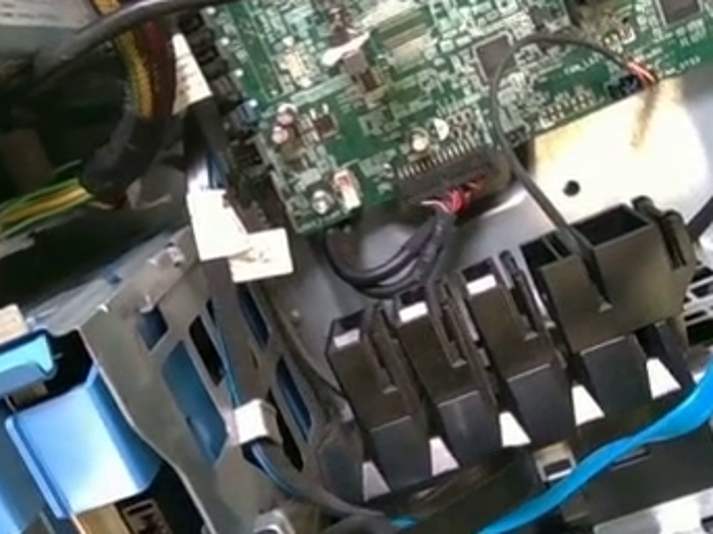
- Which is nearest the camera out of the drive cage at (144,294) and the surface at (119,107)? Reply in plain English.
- For the drive cage at (144,294) versus the surface at (119,107), closer to the camera is the drive cage at (144,294).
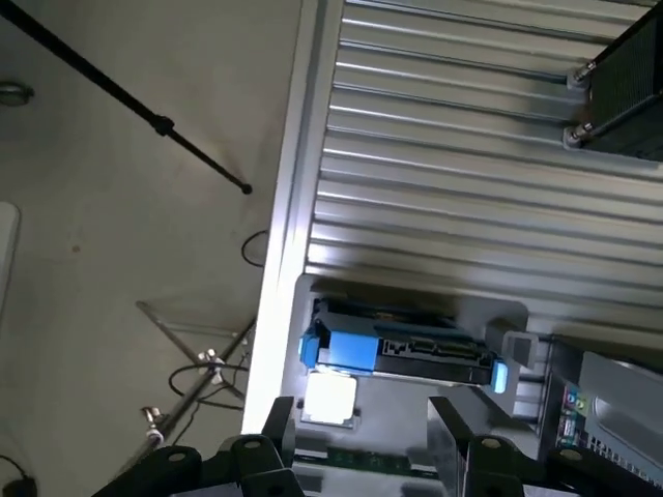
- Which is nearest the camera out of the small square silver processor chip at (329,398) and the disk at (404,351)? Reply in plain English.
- For the small square silver processor chip at (329,398) versus the disk at (404,351), closer to the camera is the disk.
